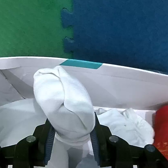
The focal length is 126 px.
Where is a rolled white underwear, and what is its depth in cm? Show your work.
Pixel: (63, 100)
Edges: (45, 115), (87, 92)
Apparent size = sqrt((87 - 45)^2 + (115 - 92)^2) = 48 px
True size ≈ 3.8 cm
Distance from the camera = focal length * true size / apparent size = 126 * 3.8 / 48 = 10.0 cm
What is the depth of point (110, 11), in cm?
18.5
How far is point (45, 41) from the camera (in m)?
0.28
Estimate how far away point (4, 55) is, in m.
0.34
